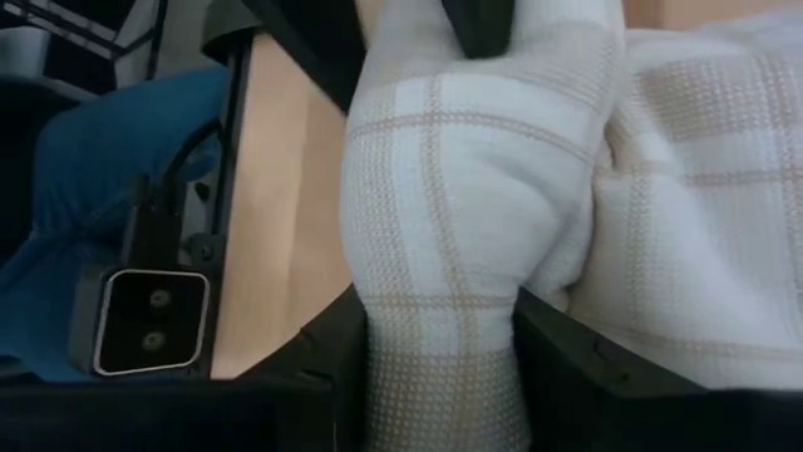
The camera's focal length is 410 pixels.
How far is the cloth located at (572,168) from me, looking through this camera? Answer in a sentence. Judging by eye, the cloth located at (572,168) is 3.6 in from the camera.
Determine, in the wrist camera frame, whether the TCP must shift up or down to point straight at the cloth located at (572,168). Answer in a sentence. In my own camera frame, to point at the cloth located at (572,168) I have to go up.
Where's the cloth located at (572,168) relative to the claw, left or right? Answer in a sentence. With respect to the fingers, the cloth located at (572,168) is located on the right.
